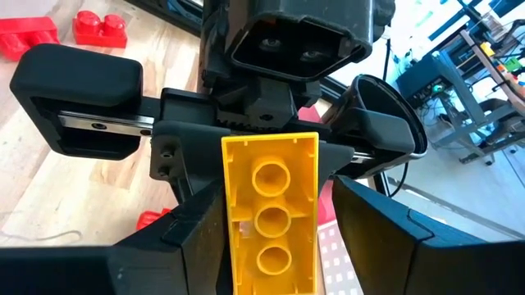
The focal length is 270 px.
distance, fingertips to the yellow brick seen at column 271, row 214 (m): 0.015
